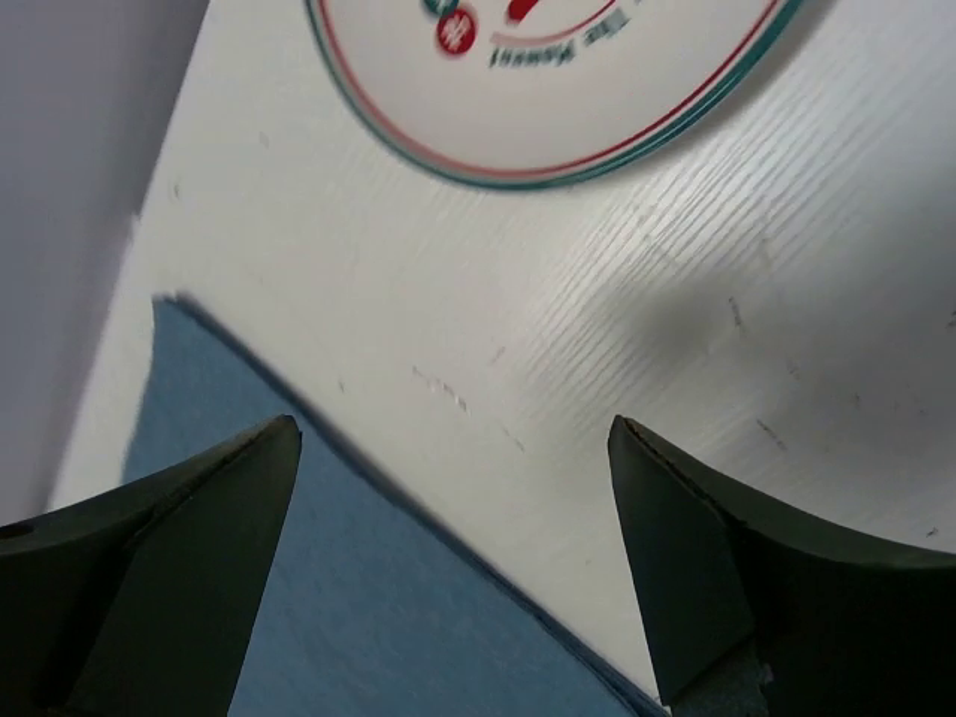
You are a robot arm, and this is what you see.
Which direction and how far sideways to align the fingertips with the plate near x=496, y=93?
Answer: 12 millimeters right
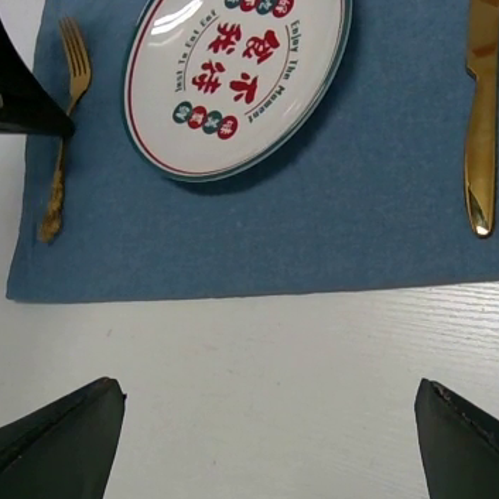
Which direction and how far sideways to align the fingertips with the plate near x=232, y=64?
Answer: 40 millimeters left
